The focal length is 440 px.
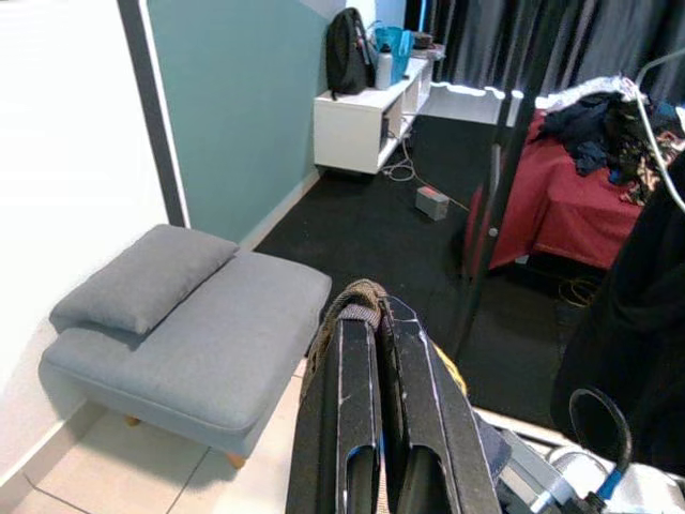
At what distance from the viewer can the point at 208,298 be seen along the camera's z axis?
1123 millimetres

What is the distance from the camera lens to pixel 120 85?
1.075 meters

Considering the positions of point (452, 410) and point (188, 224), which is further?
point (188, 224)

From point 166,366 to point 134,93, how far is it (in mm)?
703

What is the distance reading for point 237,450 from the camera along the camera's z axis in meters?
0.974

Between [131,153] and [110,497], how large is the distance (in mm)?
869

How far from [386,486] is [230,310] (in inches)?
42.28

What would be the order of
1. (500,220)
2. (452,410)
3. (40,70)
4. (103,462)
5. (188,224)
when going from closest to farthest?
(452,410)
(500,220)
(40,70)
(103,462)
(188,224)

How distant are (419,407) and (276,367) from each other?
0.949 meters

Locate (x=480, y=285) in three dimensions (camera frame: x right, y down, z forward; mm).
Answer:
(230, 53, 732)

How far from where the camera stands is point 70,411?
110.6 cm

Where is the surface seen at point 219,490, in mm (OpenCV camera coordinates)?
(-312, 595, 1076)

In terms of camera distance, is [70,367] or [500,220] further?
[70,367]

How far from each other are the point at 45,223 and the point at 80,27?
1.440 feet

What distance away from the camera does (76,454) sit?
1.127 metres

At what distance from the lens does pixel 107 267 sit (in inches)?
43.75

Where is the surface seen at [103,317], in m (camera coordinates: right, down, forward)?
(-0.534, 0.141, 0.952)

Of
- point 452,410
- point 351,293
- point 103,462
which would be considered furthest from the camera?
point 103,462

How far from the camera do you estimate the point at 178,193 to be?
52.94 inches

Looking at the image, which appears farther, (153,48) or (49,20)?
(153,48)

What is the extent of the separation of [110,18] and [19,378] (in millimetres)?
854

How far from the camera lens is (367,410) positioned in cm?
7.1

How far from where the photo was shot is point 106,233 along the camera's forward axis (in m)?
1.112
